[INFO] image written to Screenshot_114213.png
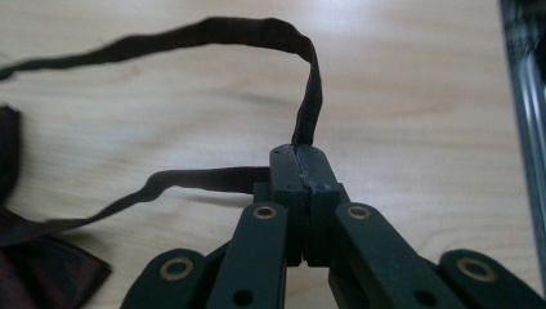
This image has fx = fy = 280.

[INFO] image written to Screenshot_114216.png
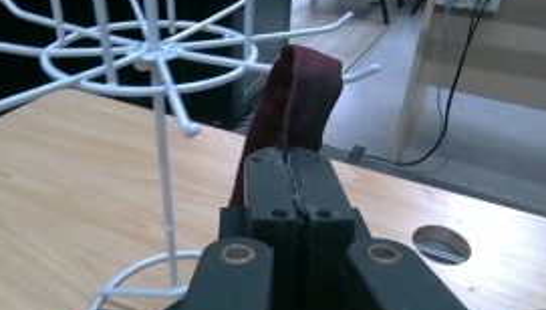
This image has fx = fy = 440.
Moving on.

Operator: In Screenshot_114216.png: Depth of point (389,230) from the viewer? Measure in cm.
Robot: Approximately 40.6 cm.
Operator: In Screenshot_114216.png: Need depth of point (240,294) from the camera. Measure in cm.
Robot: Approximately 6.2 cm.
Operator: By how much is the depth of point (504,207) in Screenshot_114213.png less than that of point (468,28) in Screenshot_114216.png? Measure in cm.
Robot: 119.2 cm.
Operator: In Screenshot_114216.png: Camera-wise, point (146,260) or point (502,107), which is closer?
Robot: Point (146,260).
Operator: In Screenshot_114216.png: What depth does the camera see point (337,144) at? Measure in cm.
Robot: Approximately 179.3 cm.
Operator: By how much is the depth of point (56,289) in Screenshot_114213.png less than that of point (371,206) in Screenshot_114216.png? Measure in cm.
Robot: 31.0 cm.
